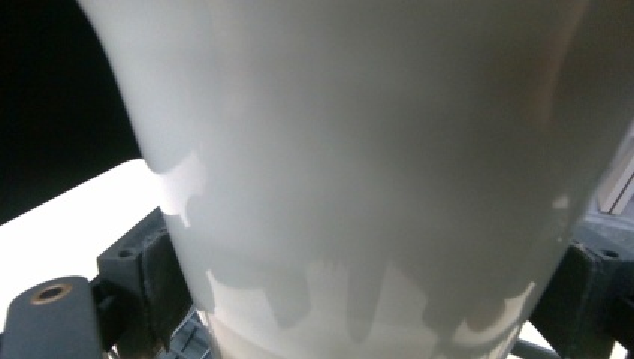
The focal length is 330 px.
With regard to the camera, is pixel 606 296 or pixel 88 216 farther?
pixel 88 216

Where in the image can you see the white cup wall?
(374, 163)

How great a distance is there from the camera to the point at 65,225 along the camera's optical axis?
374 millimetres

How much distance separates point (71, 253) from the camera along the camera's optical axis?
339 millimetres

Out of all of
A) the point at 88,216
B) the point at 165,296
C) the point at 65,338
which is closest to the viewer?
the point at 65,338

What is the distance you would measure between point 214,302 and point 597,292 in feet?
0.252

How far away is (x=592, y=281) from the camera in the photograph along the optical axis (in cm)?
6.4

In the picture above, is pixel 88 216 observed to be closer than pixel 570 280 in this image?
No

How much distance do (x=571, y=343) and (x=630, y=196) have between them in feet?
5.181

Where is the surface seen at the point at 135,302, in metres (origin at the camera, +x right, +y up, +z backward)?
(-0.037, -0.025, -0.067)

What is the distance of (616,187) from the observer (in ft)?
3.956

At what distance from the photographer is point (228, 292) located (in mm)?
61

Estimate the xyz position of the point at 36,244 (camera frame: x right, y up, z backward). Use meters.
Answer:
(-0.304, -0.070, -0.351)

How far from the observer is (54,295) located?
6.2 centimetres

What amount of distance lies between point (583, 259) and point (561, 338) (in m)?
0.020

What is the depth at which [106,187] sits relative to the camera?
17.02 inches

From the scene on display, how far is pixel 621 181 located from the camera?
118.8cm
